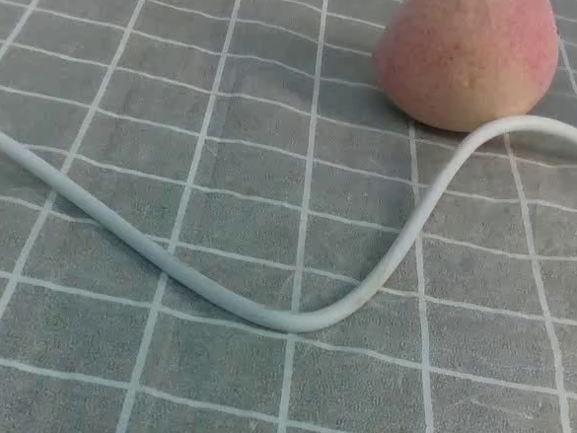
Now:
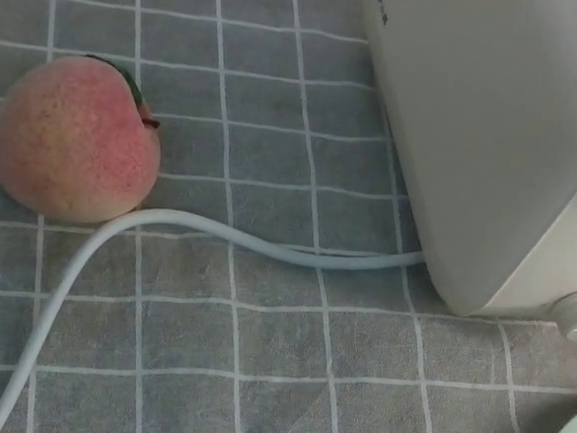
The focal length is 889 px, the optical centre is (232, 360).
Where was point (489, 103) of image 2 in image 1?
out of view
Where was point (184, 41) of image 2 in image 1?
hidden
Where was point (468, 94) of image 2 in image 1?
out of view
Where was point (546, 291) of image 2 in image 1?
out of view
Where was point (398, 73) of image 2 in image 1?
out of view
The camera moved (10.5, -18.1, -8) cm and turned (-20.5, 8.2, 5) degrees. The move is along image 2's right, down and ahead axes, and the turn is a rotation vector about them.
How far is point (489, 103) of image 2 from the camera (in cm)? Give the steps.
In image 1: out of view, so can't triangulate
Depth ≈ 38.7 cm
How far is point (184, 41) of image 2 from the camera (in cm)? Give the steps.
In image 1: hidden, so can't triangulate
Depth ≈ 51.6 cm
